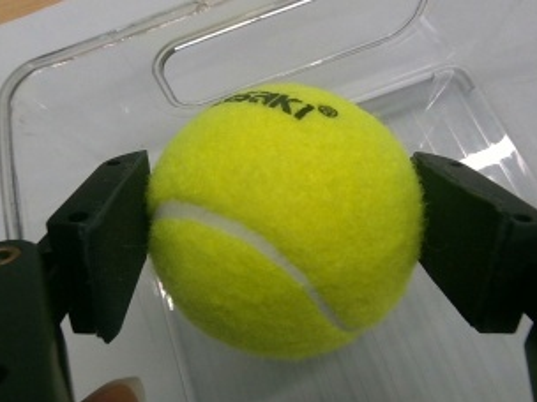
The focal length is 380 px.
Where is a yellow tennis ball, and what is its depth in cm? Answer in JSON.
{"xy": [287, 215], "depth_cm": 7.6}
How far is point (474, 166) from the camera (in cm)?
15.1
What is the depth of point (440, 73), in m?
0.164
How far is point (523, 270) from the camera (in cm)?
7.7
